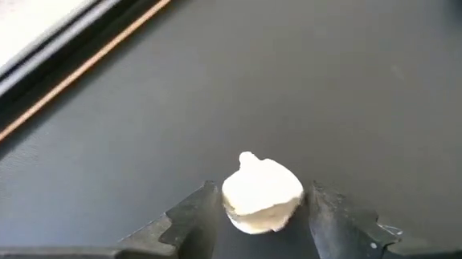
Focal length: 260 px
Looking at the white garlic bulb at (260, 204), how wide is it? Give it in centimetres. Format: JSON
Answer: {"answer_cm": 3.1}
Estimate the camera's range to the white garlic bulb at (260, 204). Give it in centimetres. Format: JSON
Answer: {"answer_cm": 10.3}
